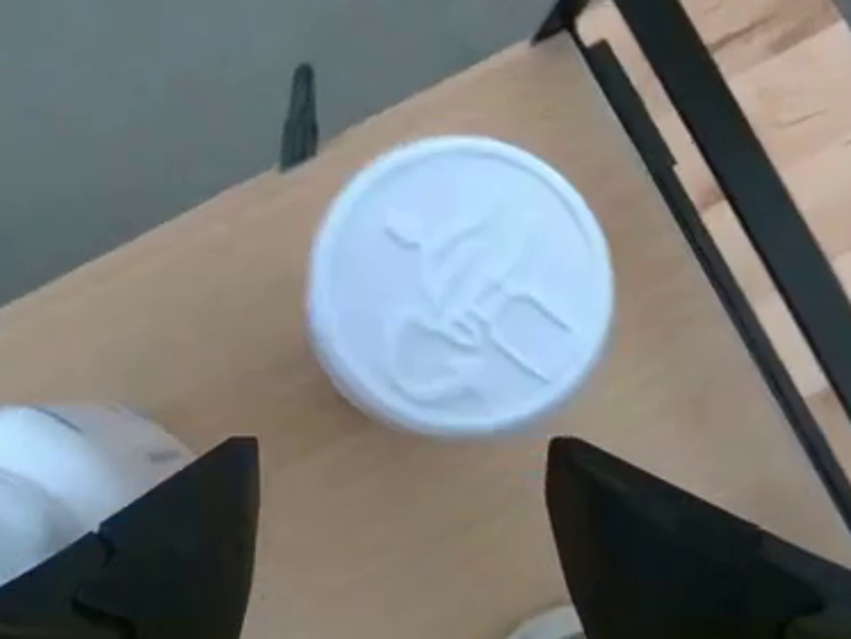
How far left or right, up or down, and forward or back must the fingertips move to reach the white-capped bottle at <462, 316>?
Right by 0.5 centimeters, up by 2.5 centimeters, back by 0.4 centimeters
